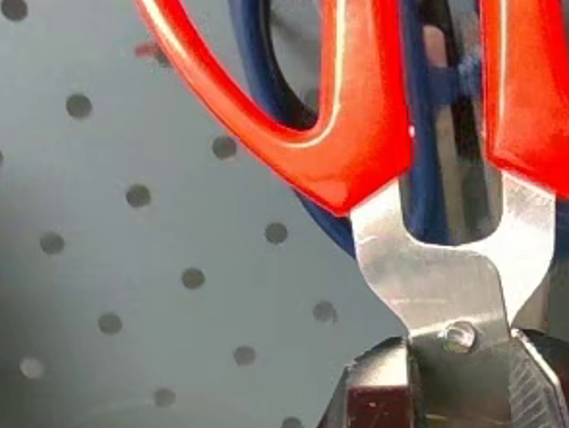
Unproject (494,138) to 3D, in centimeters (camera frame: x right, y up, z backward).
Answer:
(2.5, 0.9, -9.2)

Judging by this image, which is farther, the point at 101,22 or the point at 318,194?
the point at 101,22

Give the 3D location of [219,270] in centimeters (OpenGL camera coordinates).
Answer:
(-1.8, -1.6, -22.0)

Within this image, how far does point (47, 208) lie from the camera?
0.220 meters

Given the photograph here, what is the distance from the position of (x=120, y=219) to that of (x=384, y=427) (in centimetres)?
15.7

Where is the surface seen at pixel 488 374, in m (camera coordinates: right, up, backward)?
(0.026, -0.021, -0.094)

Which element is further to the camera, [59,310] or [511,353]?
[59,310]

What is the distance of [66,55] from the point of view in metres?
0.210

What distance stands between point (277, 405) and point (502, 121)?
15.9 cm

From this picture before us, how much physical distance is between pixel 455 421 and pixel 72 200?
150 mm

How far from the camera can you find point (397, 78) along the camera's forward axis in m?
0.094

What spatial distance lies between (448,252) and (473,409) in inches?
0.81

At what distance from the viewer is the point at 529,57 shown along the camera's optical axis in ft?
0.295

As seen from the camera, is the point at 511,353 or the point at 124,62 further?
the point at 124,62

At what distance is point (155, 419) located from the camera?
235 mm

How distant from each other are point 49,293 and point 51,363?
2.2 cm

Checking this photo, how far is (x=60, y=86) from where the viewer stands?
0.695 ft

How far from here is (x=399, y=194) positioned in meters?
0.096

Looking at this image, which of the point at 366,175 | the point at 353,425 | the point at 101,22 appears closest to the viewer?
the point at 353,425

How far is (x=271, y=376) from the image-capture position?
0.228 meters

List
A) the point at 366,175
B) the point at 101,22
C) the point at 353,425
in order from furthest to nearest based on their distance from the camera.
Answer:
the point at 101,22 > the point at 366,175 > the point at 353,425

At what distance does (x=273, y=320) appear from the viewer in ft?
0.733

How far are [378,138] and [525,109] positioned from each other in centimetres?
1.8
